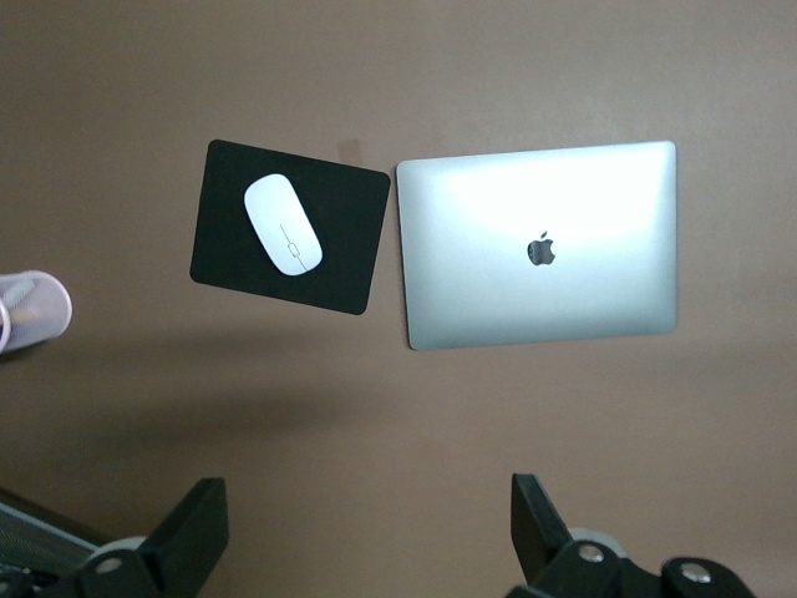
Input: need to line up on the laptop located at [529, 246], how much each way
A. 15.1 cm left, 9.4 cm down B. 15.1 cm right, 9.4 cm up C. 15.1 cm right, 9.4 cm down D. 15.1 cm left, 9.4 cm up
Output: B. 15.1 cm right, 9.4 cm up
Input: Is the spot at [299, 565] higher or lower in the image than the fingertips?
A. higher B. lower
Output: B. lower
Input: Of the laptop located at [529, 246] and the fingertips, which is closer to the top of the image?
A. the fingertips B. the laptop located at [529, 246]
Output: B. the laptop located at [529, 246]
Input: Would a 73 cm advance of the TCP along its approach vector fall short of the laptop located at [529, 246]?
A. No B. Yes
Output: A. No
